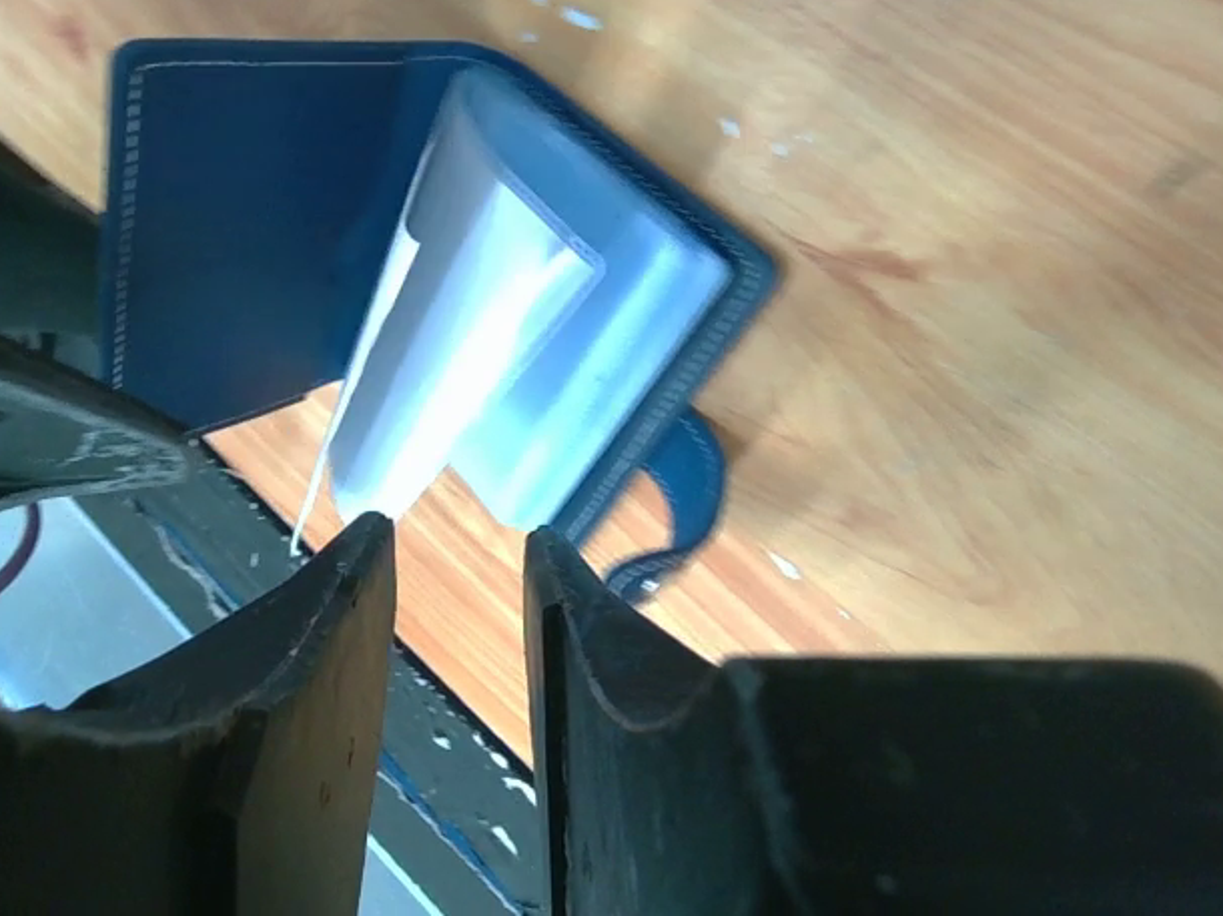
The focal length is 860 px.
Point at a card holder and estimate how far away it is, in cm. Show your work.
Pixel: (283, 139)
Edges: (108, 191), (712, 368)
Span in the image = √((712 − 108)² + (368 − 191)²) = 629 px
True span ≈ 12.2 cm
Distance from the camera = focal length × true span ÷ span in the image = 860 × 12.2 ÷ 629 = 16.7 cm
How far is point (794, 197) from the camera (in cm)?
16.0
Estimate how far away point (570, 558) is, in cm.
12.4
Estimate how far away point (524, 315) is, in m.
0.17
